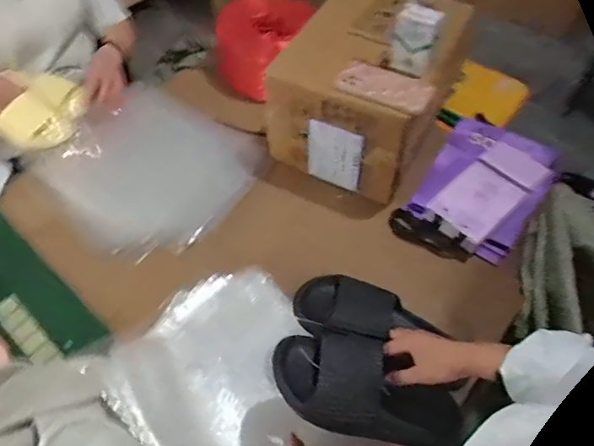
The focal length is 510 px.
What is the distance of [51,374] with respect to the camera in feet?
2.36

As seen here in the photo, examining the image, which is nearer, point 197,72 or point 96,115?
point 96,115

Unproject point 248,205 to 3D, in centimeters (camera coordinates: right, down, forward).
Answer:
(-9.4, -3.3, 98.2)

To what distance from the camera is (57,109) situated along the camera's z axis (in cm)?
103.7

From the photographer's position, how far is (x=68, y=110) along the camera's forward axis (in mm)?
1041

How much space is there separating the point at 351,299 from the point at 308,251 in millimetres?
285

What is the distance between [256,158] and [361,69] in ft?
0.98

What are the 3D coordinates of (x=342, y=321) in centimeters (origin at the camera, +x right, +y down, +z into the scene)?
(6.2, 13.3, 69.0)

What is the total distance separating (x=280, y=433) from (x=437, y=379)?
0.820ft

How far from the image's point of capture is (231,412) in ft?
2.49

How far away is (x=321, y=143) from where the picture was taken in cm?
95.4

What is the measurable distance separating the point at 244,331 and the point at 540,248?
1.825 feet

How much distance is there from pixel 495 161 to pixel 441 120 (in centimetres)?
16.6

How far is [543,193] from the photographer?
0.98 m

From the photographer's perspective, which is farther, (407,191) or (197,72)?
(197,72)

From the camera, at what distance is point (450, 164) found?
1058 mm

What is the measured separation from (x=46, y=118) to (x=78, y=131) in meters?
0.06

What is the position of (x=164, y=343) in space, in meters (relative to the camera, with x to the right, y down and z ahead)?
(-0.213, 0.193, 0.815)

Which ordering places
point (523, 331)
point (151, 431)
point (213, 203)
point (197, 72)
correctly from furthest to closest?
point (197, 72), point (213, 203), point (523, 331), point (151, 431)

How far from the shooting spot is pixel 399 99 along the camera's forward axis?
832 mm

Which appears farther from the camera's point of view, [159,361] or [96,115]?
[96,115]

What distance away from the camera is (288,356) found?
25.42 inches

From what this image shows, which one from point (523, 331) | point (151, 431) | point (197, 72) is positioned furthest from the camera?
point (197, 72)
